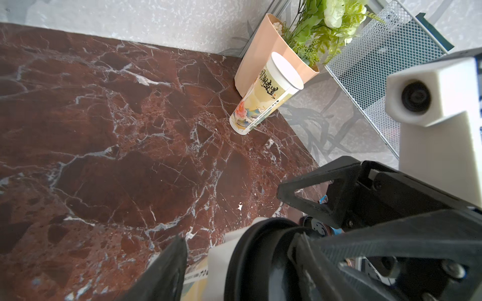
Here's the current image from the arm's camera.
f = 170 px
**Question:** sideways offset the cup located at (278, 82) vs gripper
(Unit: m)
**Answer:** right: 0.073 m

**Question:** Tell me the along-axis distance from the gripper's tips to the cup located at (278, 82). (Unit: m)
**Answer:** around 0.274 m

